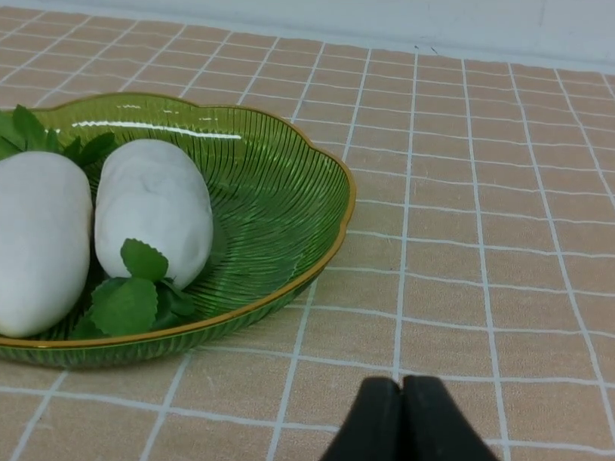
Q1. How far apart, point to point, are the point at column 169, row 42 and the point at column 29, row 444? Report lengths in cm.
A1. 48.4

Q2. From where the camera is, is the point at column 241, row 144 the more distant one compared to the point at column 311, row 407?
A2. Yes

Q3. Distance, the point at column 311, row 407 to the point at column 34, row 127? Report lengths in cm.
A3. 25.2

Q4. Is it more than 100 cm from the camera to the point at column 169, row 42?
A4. No

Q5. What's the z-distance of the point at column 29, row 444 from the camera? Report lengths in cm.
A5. 29.4

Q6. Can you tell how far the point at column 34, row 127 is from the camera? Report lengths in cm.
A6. 43.7

